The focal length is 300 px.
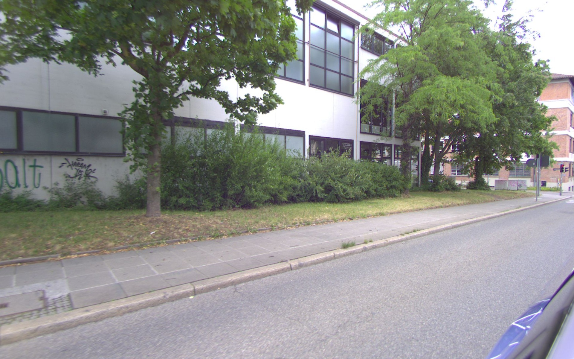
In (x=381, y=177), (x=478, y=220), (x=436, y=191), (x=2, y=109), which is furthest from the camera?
(x=436, y=191)

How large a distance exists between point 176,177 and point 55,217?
3.32 m

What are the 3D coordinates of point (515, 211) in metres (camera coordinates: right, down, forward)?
(11.03, 1.61, 14.10)

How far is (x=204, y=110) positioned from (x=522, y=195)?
25551 millimetres

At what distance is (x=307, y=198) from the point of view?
42.7 feet

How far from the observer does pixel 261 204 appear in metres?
10.8

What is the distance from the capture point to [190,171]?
11027 mm

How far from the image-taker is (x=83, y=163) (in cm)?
987

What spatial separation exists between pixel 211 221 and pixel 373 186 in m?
10.1

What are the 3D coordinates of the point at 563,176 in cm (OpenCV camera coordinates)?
(3999, -2, 4236)

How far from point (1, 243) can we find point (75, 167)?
5608 millimetres

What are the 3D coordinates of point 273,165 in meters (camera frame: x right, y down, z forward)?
(-0.37, -0.38, 11.18)

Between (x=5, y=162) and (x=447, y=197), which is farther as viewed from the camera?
(x=447, y=197)

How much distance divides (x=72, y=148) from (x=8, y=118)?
1.72m

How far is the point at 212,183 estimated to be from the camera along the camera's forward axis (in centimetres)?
957

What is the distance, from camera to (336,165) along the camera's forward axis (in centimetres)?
1280

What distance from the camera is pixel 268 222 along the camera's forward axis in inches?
299

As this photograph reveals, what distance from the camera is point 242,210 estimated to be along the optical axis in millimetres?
8846

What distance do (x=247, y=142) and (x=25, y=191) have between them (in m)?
6.84

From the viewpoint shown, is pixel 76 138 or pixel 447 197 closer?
pixel 76 138

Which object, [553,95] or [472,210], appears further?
[553,95]

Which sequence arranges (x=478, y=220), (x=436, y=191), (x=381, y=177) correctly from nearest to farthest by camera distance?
1. (x=478, y=220)
2. (x=381, y=177)
3. (x=436, y=191)

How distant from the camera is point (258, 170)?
10101 millimetres
